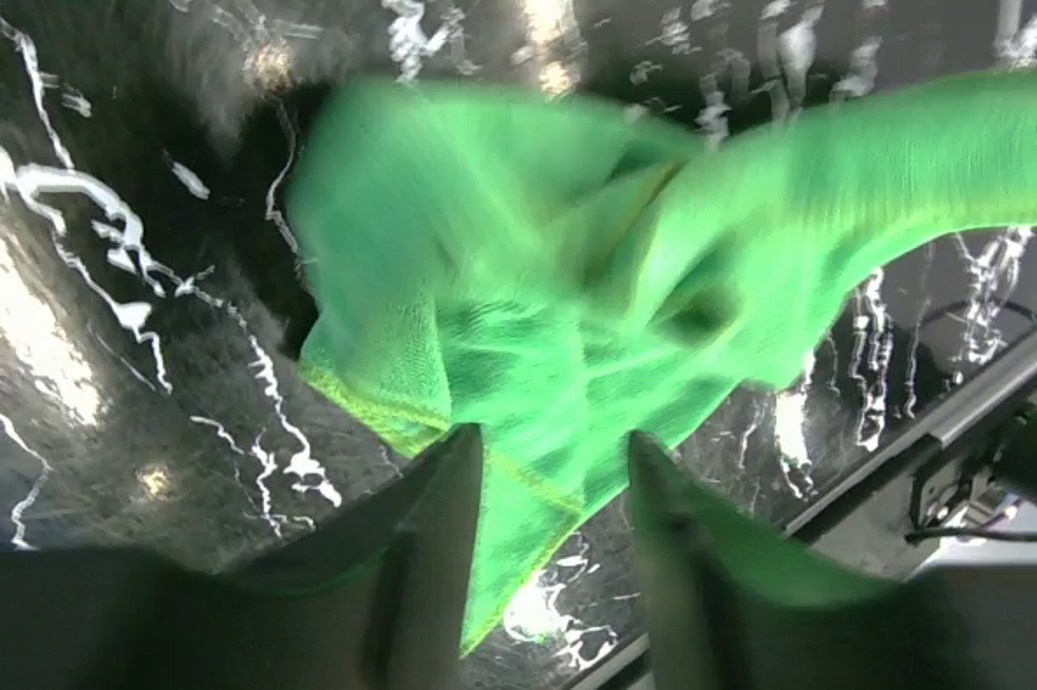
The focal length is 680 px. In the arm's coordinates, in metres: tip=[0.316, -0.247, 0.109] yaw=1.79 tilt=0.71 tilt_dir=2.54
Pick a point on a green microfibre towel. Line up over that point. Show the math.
Green microfibre towel: pixel (562, 276)
Spot straight below the gripper: (448, 354)
Offset right in the image ~ 0.036 m
Offset up in the image ~ 0.018 m
Image right, in the arm's axes = (cos(yaw), sin(yaw)) = (cos(1.79), sin(1.79)) = (-0.217, 0.976)
Image up, in the arm's axes = (-sin(yaw), cos(yaw)) = (-0.976, -0.217)
Move = offset right * image right + offset up * image up = 0.036 * (-0.217, 0.976) + 0.018 * (-0.976, -0.217) = (-0.025, 0.031) m
New position = tip + move = (0.316, -0.247) + (-0.025, 0.031) = (0.291, -0.216) m
Distance to move = sqrt((-0.025)**2 + 0.031**2) = 0.040 m
Lined up already (within 0.02 m)? 0.040 >= 0.02, so no
